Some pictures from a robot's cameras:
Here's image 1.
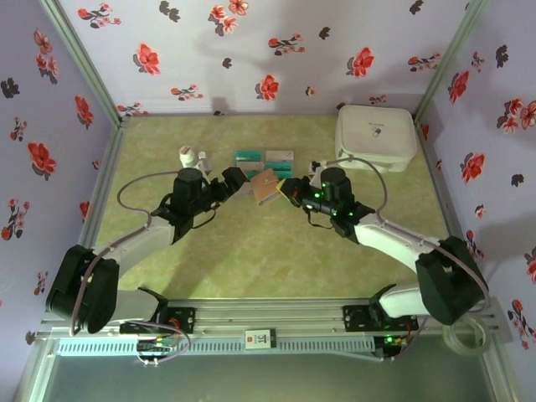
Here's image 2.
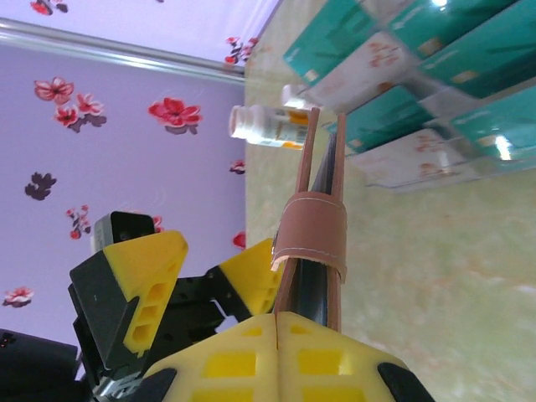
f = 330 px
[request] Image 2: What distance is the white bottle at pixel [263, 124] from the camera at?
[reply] 41.0 cm
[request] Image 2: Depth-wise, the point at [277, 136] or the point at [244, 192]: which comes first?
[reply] the point at [277, 136]
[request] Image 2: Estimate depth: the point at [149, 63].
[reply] 73.3 cm
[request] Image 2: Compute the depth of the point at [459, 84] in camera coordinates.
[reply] 18.8 cm
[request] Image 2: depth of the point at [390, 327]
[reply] 29.6 cm
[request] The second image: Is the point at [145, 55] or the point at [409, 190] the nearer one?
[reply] the point at [409, 190]
